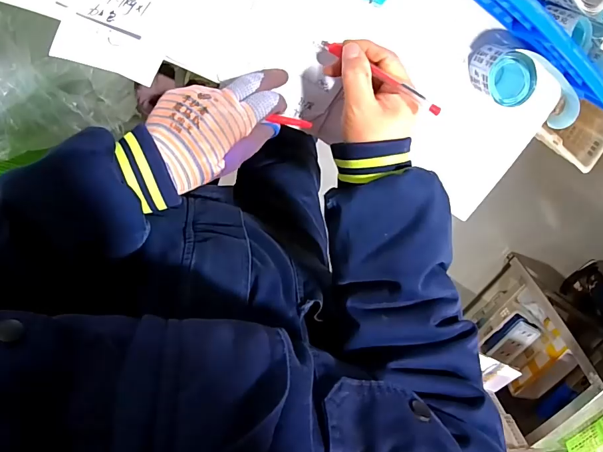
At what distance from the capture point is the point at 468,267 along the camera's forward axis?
1594 millimetres

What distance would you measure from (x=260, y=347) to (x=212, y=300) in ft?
0.478

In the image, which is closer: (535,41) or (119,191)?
(119,191)

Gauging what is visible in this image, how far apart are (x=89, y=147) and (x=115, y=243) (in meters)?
0.075

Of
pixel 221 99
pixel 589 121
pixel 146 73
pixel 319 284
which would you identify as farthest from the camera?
pixel 589 121

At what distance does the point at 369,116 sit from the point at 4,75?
79.5cm

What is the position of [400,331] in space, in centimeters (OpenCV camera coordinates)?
(8.3, 8.6, 32.4)

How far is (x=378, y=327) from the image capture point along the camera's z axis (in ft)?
1.085

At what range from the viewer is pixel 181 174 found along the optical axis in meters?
0.302

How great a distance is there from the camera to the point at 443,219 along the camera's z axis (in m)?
0.332

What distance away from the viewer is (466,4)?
338 millimetres

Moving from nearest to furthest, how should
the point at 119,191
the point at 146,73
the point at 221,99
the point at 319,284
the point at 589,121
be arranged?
the point at 119,191 < the point at 221,99 < the point at 146,73 < the point at 319,284 < the point at 589,121

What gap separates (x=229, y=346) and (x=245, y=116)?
189 mm

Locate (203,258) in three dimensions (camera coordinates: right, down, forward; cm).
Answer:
(-8.3, 2.7, 33.9)

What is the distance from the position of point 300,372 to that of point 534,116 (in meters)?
0.413

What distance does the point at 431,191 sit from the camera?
1.057ft

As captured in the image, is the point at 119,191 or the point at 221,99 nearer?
the point at 119,191

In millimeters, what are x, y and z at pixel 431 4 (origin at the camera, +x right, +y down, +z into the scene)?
(125, -216, 339)

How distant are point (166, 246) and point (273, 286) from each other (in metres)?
0.100

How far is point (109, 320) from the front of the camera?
17.6cm

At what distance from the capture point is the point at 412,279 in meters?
0.310

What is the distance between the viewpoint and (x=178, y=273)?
1.048 feet
